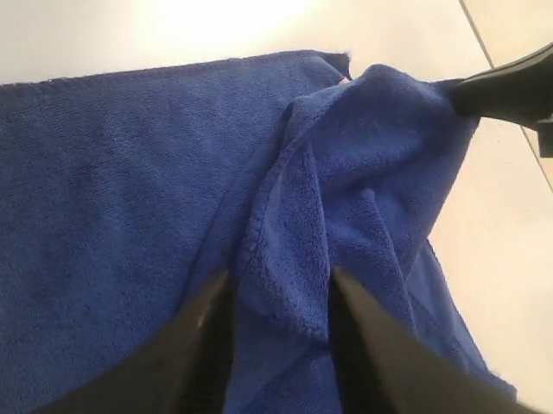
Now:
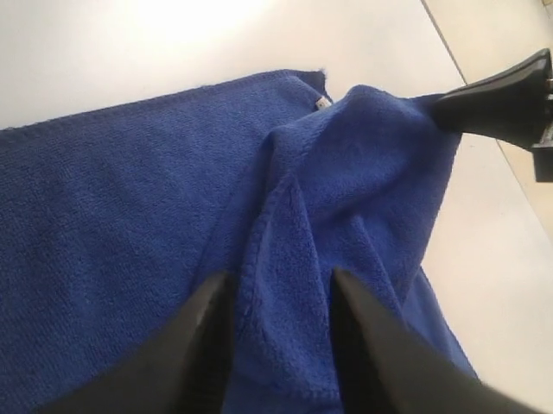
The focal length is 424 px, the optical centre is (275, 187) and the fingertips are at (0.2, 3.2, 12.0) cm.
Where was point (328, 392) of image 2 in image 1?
[322, 331]
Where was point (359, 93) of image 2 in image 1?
[378, 72]
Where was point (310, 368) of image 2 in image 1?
[308, 308]
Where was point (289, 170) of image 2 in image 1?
[302, 132]
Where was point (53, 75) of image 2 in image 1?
[101, 38]
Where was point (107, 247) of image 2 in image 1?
[137, 187]
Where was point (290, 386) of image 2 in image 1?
[287, 319]
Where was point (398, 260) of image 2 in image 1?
[405, 232]
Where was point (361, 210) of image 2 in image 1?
[373, 185]
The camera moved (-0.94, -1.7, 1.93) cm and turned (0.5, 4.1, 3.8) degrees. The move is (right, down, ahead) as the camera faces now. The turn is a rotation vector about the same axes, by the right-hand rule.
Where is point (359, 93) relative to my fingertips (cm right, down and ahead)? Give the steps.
Match in image 1: (378, 72)
Lens distortion: small
Without the rotation = (378, 72) rotated by (-0.5, -4.1, -3.8) degrees = (339, 72)
Disparity in y = 72 - 93 = -21 px
Pixels from centre = 72 - 187 = -115 px
Depth = (focal length · move down - pixels from centre · move ahead) / disparity = (424 · (-1.7) - (-115) · 1.93) / (-21) = (-720.8 - (-221.95)) / (-21) = -498.85 / (-21) = 23.8 cm
Right of the camera = (x - centre x) · depth / focal length = (359 - 275) · 23.8 / 424 = 4.7 cm
Down from the camera = (y - centre y) · depth / focal length = (93 - 187) · 23.8 / 424 = -5.3 cm
From the fingertips = (right, down, depth) - fingertips = (4.7, -5.3, 23.8) - (0.2, 3.2, 12.0) = (4.5, -8.5, 11.8) cm
Between the fingers? no
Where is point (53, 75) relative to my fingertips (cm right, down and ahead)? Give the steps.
Match in image 1: (101, 38)
Lens distortion: small
Without the rotation = (101, 38) rotated by (-0.5, -4.1, -3.8) degrees = (55, 50)
Disparity in y = 50 - 75 = -25 px
Pixels from centre = 50 - 187 = -137 px
Depth = (focal length · move down - pixels from centre · move ahead) / disparity = (424 · (-1.7) - (-137) · 1.93) / (-25) = (-720.8 - (-264.41)) / (-25) = -456.39 / (-25) = 18.3 cm
Right of the camera ≈ -9.4 cm
Down from the camera ≈ -4.8 cm
From the fingertips = (right, down, depth) - fingertips = (-9.4, -4.8, 18.3) - (0.2, 3.2, 12.0) = (-9.6, -8.0, 6.3) cm
Between the fingers? no
